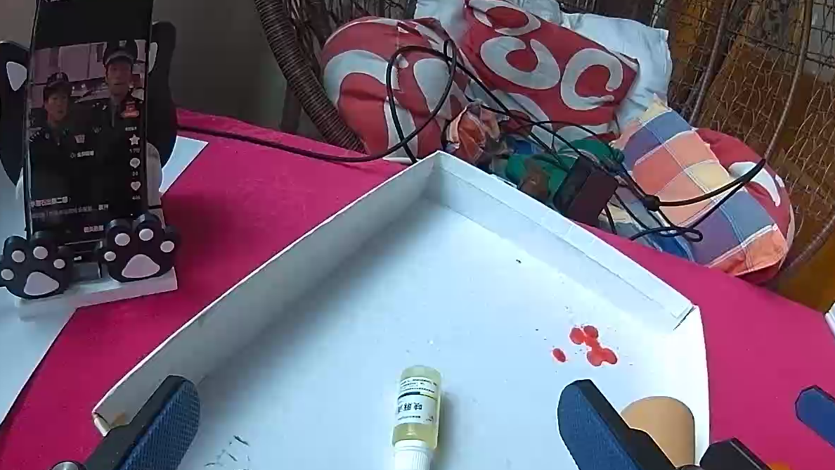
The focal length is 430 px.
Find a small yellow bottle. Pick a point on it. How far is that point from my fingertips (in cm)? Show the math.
Where the fingertips would meet: at (377, 379), depth ≈ 13.1 cm
Small yellow bottle: at (417, 425), depth ≈ 17.5 cm
Forward = object depth - fingertip depth = 17.5 - 13.1 = 4.4 cm
Right of the fingertips ≈ 1.7 cm
Down from the fingertips ≈ 3.3 cm
Total distance = √(forward² + right² + down²) = √(4.4² + 1.7² + 3.3²) = 5.8 cm
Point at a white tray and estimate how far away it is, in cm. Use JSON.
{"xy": [314, 241], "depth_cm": 22.4}
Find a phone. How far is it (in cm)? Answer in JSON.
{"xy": [93, 101], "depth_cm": 17.5}
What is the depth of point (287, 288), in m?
0.217
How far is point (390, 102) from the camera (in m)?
0.355
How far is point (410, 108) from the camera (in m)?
0.374
